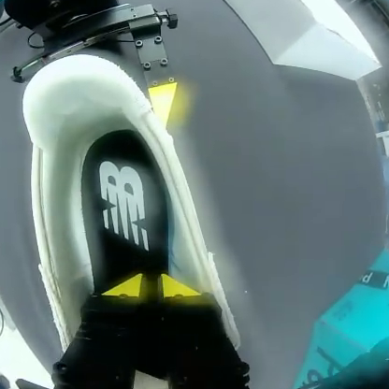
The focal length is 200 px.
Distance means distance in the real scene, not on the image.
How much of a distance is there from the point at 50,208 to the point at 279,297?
245mm

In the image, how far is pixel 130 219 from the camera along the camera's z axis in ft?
0.393

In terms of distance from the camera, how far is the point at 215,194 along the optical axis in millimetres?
179

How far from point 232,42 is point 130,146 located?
0.668 feet

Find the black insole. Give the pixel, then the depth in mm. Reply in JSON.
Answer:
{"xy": [124, 202], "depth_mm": 118}

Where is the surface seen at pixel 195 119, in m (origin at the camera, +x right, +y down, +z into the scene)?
(0.003, -0.070, 0.177)

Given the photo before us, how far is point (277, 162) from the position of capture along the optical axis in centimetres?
19.8

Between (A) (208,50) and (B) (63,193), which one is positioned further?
(A) (208,50)

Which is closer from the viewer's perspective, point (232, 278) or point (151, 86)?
point (151, 86)

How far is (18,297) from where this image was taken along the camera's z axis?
0.412ft

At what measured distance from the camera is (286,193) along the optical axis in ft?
0.658

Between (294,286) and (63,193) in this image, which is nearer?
(63,193)

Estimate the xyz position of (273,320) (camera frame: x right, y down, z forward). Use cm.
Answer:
(10.9, 15.4, 20.0)

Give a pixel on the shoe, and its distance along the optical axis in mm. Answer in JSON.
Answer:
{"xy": [62, 117], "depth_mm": 69}

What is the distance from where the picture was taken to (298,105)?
0.694ft

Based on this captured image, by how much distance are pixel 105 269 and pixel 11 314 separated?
0.170m

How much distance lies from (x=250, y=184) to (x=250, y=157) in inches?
1.05

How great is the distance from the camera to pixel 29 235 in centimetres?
13.5

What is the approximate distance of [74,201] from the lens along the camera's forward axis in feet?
0.344
